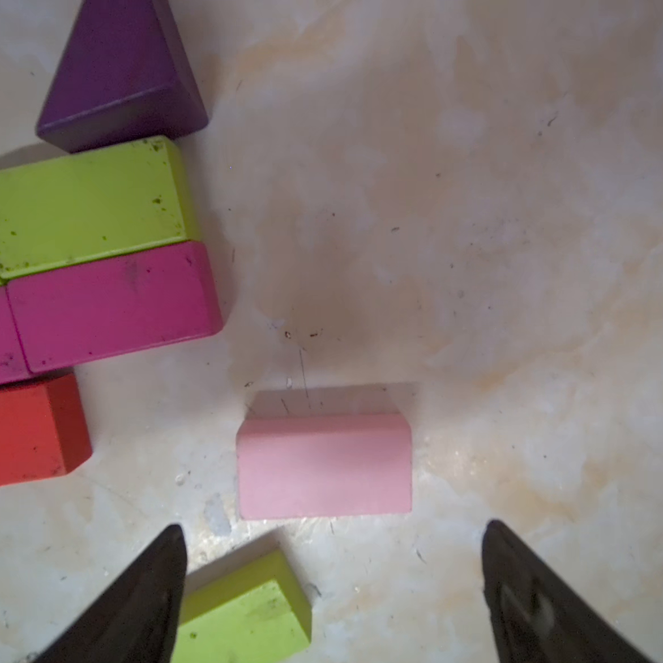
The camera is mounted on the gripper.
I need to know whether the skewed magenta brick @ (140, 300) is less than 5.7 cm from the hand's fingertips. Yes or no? No
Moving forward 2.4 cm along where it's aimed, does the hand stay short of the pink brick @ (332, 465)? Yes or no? Yes
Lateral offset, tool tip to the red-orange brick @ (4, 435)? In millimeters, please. Something like 108 mm to the left.
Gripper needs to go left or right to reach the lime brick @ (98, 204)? I'm going with left.
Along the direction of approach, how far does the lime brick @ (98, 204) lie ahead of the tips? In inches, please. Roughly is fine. About 2 in along the axis.
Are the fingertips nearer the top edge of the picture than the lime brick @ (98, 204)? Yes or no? No.
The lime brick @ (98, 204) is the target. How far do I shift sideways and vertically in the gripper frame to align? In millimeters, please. In the gripper's own frame, pointing the fingers straight at the lime brick @ (98, 204) calls for a shift of 73 mm to the left and 69 mm up.
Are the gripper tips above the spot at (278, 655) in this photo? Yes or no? Yes.
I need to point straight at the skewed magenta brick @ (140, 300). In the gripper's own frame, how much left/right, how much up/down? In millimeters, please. Shift 61 mm to the left and 43 mm up.
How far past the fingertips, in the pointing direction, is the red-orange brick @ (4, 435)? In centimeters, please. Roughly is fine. Roughly 3 cm ahead of the tips.
